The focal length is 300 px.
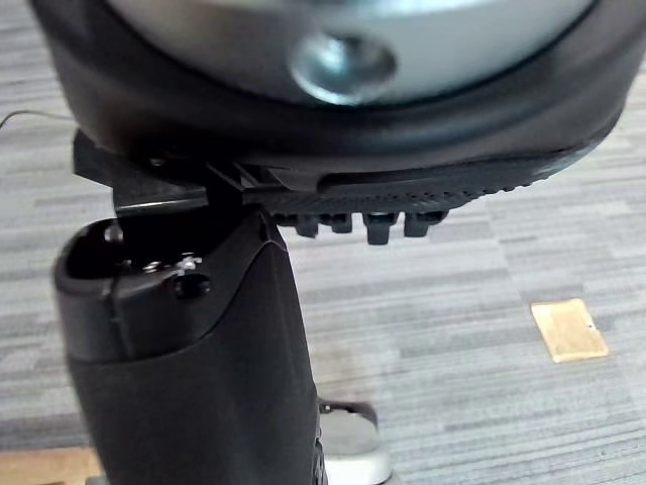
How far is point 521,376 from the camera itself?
57.0cm

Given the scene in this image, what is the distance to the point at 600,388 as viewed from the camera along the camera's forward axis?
55.2cm

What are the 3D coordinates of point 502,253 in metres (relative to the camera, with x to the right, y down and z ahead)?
(0.386, 0.014, 0.680)

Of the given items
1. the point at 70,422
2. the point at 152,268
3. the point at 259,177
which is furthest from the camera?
the point at 70,422

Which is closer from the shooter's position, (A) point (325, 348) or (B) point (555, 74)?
(B) point (555, 74)

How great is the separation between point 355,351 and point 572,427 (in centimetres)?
40.2

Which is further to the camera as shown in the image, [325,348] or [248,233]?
[325,348]

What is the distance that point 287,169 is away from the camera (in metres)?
0.065

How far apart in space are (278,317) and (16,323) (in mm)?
885

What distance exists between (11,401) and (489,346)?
0.898 m

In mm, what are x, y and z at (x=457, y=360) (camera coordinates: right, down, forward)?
(248, 220, 589)

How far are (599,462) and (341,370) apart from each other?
46.5 centimetres

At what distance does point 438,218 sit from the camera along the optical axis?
0.107 m

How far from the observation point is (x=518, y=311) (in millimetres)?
624

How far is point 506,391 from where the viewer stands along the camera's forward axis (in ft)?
1.839

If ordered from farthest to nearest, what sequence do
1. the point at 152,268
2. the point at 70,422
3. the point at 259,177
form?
the point at 70,422 > the point at 259,177 > the point at 152,268

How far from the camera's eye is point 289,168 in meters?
0.065

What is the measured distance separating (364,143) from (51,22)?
0.169 ft

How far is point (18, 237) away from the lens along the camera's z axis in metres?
0.752

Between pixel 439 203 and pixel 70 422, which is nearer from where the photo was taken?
pixel 439 203

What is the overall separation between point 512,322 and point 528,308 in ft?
0.163

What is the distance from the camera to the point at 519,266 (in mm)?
666

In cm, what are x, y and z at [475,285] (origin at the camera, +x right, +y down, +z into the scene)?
(31.4, 8.3, 65.1)
